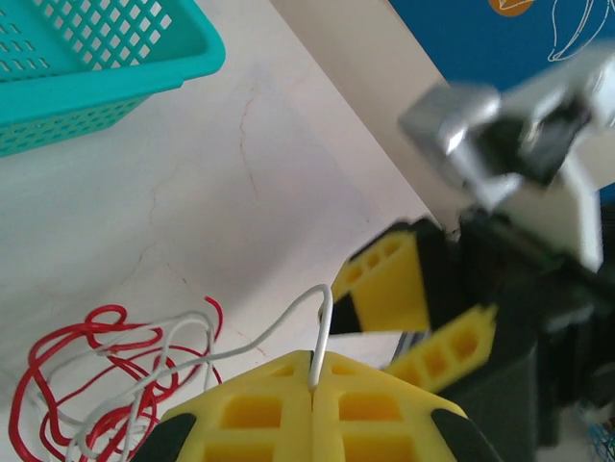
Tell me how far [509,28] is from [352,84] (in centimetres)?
25.0

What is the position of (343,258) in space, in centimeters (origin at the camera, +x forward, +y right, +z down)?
(41.1, 3.8, 3.0)

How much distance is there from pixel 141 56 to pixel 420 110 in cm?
21.8

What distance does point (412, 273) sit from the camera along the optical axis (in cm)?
19.1

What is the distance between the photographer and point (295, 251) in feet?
1.200

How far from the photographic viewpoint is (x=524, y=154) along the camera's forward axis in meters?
0.120

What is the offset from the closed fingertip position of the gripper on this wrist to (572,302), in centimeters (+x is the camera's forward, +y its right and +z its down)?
(2.5, 8.2, -1.2)

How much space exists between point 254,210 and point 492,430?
0.273m

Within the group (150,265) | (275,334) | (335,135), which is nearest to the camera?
(150,265)

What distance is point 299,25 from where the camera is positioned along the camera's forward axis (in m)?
0.663

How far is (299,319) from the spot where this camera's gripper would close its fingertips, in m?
0.240

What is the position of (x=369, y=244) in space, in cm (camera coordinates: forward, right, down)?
(20.5, 3.3, 0.8)

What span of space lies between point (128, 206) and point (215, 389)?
232 mm

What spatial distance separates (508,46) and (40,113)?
0.600 meters

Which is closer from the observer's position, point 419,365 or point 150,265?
point 419,365

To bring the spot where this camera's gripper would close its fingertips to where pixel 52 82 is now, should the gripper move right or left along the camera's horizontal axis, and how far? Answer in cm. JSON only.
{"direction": "left", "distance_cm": 10.9}

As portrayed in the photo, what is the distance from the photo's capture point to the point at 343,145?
53.1 centimetres

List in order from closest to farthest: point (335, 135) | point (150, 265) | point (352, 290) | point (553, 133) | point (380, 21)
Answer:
point (553, 133)
point (352, 290)
point (150, 265)
point (335, 135)
point (380, 21)

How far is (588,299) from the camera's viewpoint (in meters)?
0.121

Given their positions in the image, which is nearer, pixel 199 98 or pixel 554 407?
pixel 554 407

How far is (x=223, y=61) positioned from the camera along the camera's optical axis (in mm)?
248

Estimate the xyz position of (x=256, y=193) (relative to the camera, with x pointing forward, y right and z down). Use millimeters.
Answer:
(367, -50, -35)

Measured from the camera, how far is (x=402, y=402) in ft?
0.222

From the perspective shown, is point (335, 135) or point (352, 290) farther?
point (335, 135)

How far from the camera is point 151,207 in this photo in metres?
0.283

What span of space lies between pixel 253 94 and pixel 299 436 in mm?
434

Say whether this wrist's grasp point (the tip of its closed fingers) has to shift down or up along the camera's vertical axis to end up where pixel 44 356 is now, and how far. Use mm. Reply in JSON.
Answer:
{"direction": "down", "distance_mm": 30}
